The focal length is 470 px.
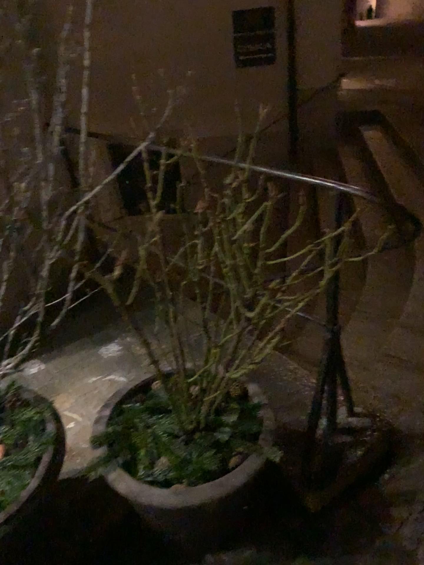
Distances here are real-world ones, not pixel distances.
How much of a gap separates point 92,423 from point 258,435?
2.43 feet

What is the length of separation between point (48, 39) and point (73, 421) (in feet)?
3.61

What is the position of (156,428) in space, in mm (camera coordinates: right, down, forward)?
(-146, 408, 1263)

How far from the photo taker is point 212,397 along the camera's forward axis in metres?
1.24

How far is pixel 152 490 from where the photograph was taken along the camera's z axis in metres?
1.13

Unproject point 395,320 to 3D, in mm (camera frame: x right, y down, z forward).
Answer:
(1035, 245, 2643)

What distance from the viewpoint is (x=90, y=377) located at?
200 centimetres

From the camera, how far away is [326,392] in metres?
1.62

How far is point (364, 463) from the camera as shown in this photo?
1572 millimetres

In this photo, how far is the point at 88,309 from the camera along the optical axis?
2.44m

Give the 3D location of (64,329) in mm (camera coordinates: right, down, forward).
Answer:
(-715, 256, 2291)

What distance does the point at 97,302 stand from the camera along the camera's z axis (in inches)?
97.8

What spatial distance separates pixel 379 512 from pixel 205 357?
2.61 feet

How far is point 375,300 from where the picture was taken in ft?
10.2

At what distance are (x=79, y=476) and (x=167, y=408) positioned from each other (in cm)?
29

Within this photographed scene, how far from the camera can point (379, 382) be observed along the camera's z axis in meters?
2.21
